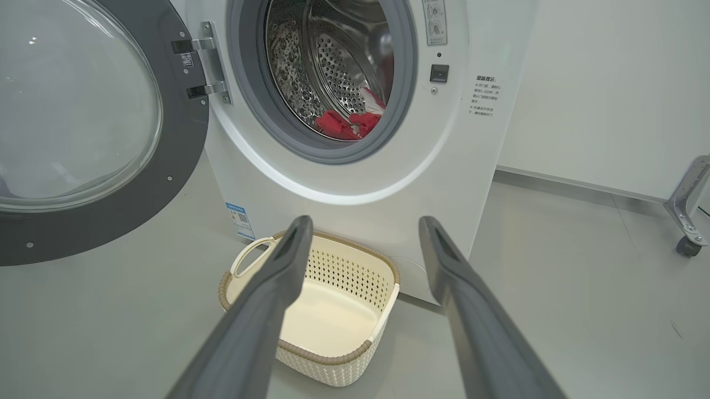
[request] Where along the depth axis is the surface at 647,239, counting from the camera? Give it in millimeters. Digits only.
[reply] 730
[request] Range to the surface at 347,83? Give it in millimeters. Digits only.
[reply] 475
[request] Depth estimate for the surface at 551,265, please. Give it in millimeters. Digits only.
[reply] 665
